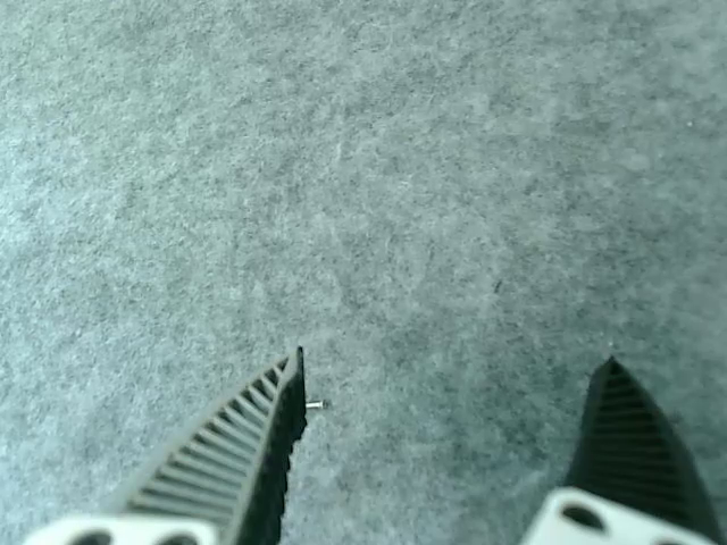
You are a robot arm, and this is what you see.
Question: Which would the camera see as farther away: the point at (x=441, y=103) or the point at (x=528, y=256)?
Answer: the point at (x=441, y=103)

Question: Does the point at (x=389, y=51) sit beyond the 49 cm mark from the camera? (yes/no)
Answer: no

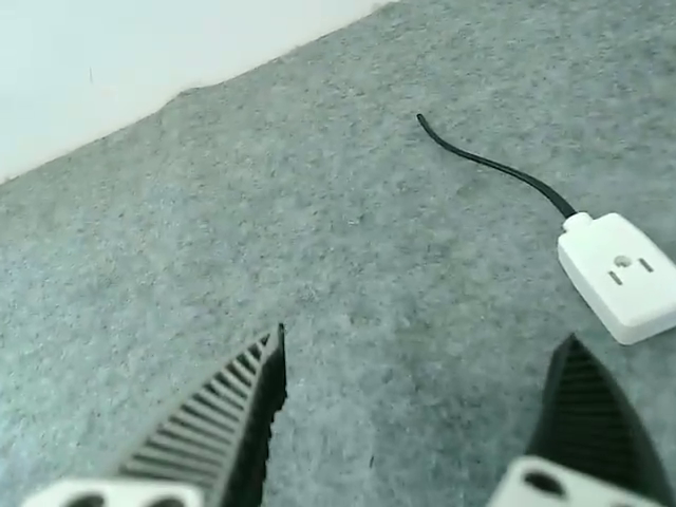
Question: Which would the camera see as farther away: the point at (x=401, y=463) or the point at (x=507, y=240)?
Answer: the point at (x=507, y=240)

Question: Does the point at (x=257, y=260) sit beyond the 62 cm mark from the camera? (yes/no)
Answer: no

